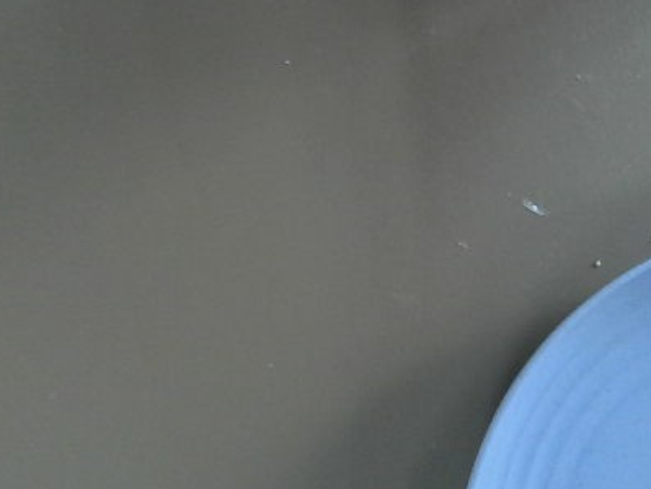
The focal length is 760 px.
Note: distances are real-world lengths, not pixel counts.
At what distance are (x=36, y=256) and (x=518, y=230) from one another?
0.17 metres

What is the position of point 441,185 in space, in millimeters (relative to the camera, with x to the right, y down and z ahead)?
(41, -21, 267)

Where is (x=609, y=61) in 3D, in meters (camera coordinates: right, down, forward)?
(0.103, -0.067, 0.270)

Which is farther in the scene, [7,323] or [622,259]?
[622,259]

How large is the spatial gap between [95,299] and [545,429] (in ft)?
0.53

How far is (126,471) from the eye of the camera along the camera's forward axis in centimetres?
26.1

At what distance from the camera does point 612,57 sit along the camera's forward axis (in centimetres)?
27.1

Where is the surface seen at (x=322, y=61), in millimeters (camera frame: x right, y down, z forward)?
(-1, -64, 261)

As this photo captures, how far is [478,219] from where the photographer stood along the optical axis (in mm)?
269

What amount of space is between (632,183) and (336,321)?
11.9 centimetres

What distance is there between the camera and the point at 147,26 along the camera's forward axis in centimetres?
25.5

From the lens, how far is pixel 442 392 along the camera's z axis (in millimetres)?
271

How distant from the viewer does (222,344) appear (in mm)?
263

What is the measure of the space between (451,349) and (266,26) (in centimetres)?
13.0

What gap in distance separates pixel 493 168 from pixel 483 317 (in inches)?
2.09

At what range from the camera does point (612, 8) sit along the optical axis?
0.885 ft

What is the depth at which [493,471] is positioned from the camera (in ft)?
0.84

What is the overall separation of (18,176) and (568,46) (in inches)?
7.72

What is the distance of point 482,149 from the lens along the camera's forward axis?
26.8 cm
